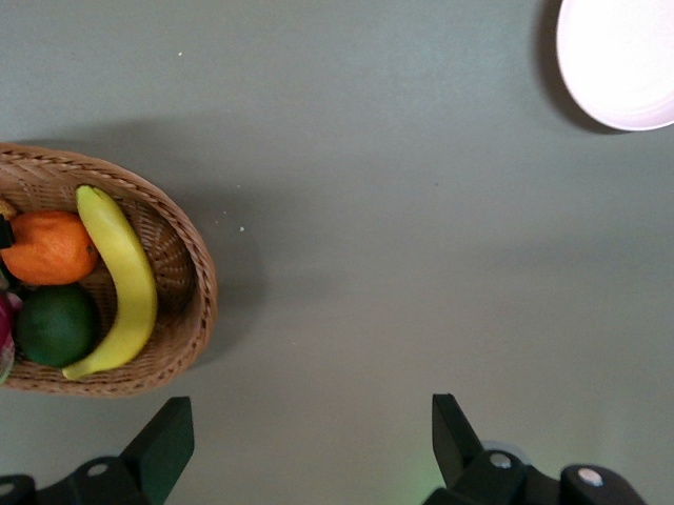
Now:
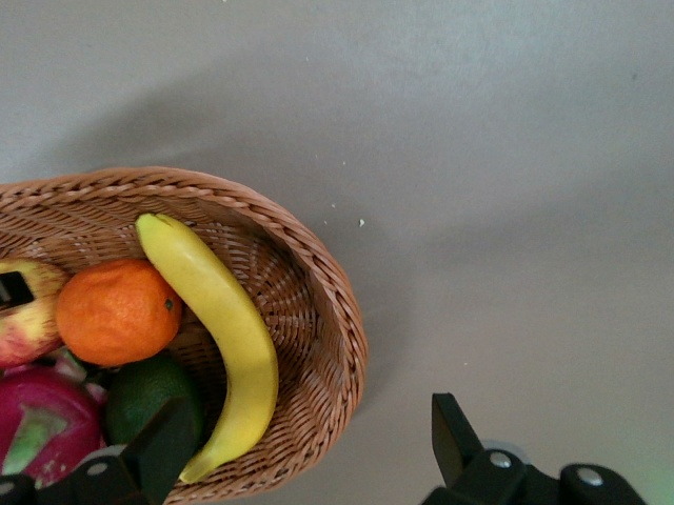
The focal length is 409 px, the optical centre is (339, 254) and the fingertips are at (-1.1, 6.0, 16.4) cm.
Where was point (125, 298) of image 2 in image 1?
[58, 239]
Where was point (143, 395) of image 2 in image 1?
[50, 309]
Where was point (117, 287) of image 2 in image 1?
[53, 231]
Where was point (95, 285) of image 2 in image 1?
[37, 226]
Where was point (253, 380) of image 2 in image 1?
[134, 317]
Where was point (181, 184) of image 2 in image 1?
[115, 176]
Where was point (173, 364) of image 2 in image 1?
[79, 293]
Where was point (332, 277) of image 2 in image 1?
[202, 261]
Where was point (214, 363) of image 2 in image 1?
[111, 300]
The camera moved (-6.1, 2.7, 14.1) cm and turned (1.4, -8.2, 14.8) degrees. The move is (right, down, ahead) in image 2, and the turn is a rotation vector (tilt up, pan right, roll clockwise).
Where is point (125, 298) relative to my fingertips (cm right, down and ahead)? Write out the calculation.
Same point in image 1: (58, 239)
Lens distortion: small, but there's too little parallax to triangulate reliably
Depth ~ 25.7 cm
Right of the camera ~ -13.6 cm
Down from the camera ~ 2.8 cm
From the fingertips = (right, down, depth) - fingertips = (-13.6, 2.8, 25.7) - (-1.1, 6.0, 16.4) = (-12.5, -3.2, 9.3) cm
Would the fingertips close on that exact spot? no
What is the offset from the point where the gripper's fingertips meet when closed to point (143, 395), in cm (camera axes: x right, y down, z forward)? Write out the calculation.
Same point in image 1: (50, 309)
Lens distortion: small
With the camera's turn undone = (50, 309) rotated by (-1.4, 8.2, -14.8) degrees = (151, 374)
Disparity in y = 374 - 395 = -21 px
Pixels from centre = 374 - 254 = 120 px
Depth = (focal length * move down - pixels from centre * move ahead) / disparity = (409 * 2.7 - 120 * 14.1) / (-21) = (1104.3 - 1692) / (-21) = -587.7 / (-21) = 28.0 cm
Right of the camera ~ -13.6 cm
Down from the camera ~ 9.8 cm
From the fingertips = (right, down, depth) - fingertips = (-13.6, 9.8, 28.0) - (-1.1, 6.0, 16.4) = (-12.5, 3.8, 11.6) cm
Would the fingertips close on that exact spot? no
